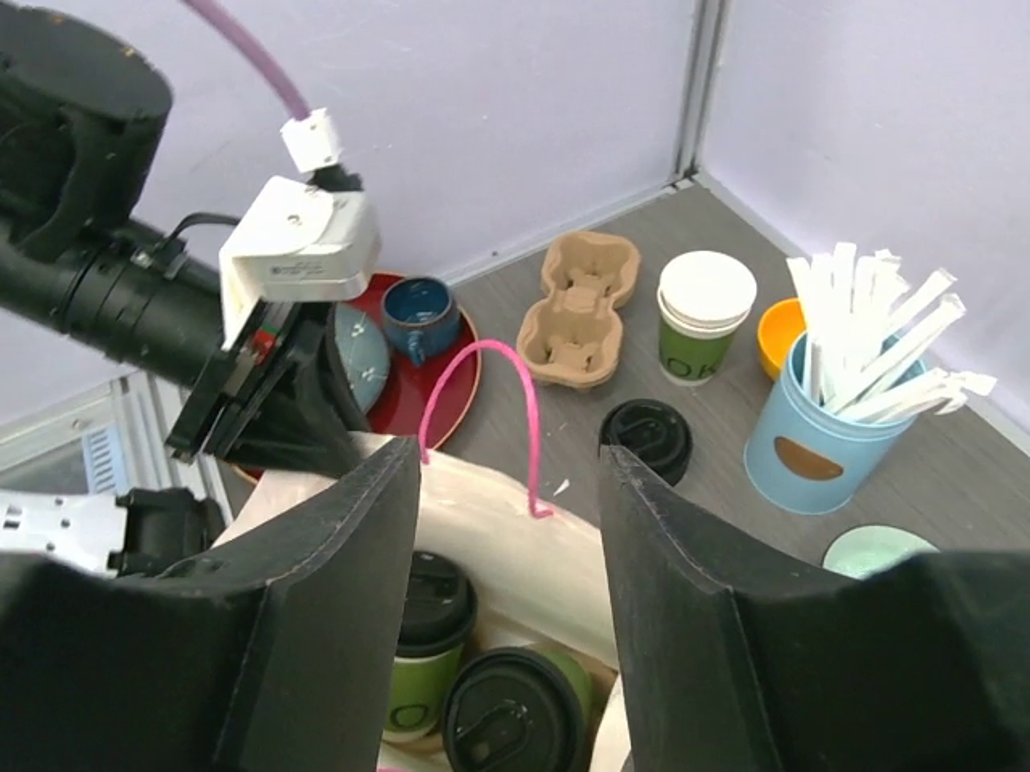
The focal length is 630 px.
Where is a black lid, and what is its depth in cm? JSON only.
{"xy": [649, 427], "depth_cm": 60.2}
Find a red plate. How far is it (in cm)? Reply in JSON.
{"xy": [398, 409], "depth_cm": 67.9}
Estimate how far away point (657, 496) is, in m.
0.107
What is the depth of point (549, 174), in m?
0.829
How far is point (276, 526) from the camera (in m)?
0.092
